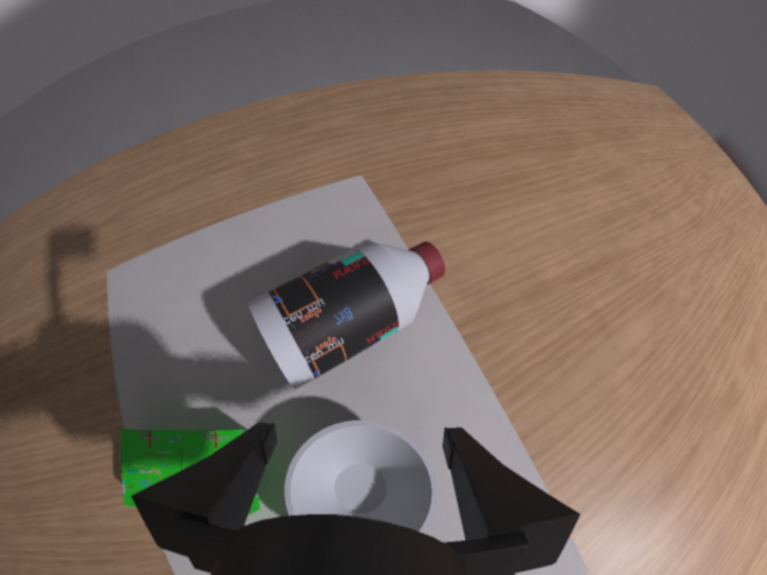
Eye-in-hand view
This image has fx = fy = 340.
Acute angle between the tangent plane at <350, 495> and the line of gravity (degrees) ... 90
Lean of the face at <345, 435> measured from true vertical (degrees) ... 37
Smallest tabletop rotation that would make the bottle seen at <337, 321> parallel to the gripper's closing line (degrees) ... 33
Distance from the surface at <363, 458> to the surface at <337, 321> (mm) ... 95
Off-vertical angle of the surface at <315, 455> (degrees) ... 37
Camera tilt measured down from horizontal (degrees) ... 61
